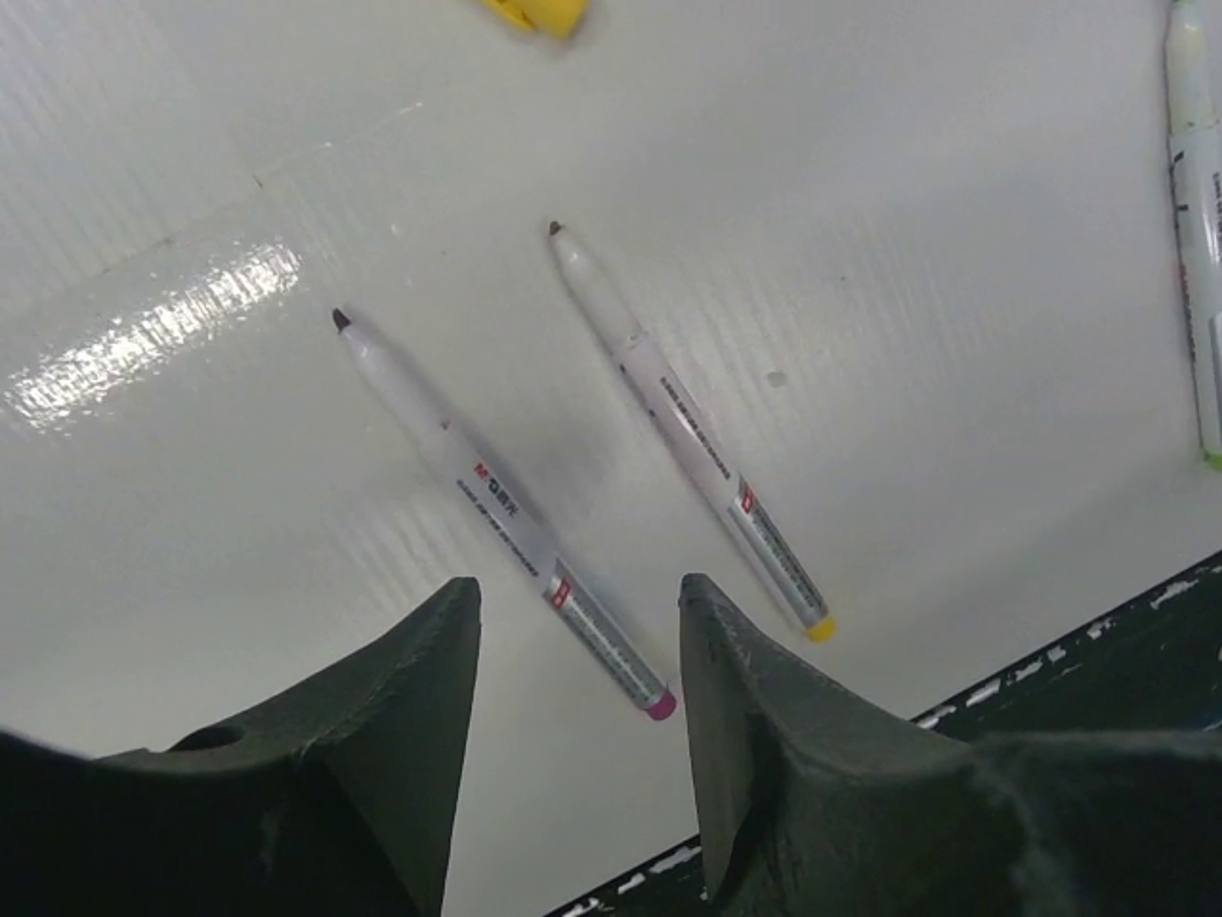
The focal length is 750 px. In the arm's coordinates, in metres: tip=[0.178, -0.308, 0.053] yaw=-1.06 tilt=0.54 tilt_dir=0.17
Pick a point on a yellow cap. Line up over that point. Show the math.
Yellow cap: at (825, 629)
Spot straight below the gripper: (555, 518)
Offset right in the picture ≈ 0.073 m
Offset up in the picture ≈ -0.036 m
Picture right, in the arm's axes = (cos(yaw), sin(yaw)) = (cos(-1.06), sin(-1.06)) = (0.489, -0.872)
Picture up, in the arm's axes = (-sin(yaw), cos(yaw)) = (0.872, 0.489)
Move = offset right × picture right + offset up × picture up = 0.073 × (0.489, -0.872) + (-0.036) × (0.872, 0.489) = (0.004, -0.081) m
Target = tip + move = (0.178, -0.308) + (0.004, -0.081) = (0.182, -0.389) m
Length of the move = √(0.004² + (-0.081)²) = 0.081 m
Lined up before the move (within 0.02 m)? 0.081 ≥ 0.02, so no
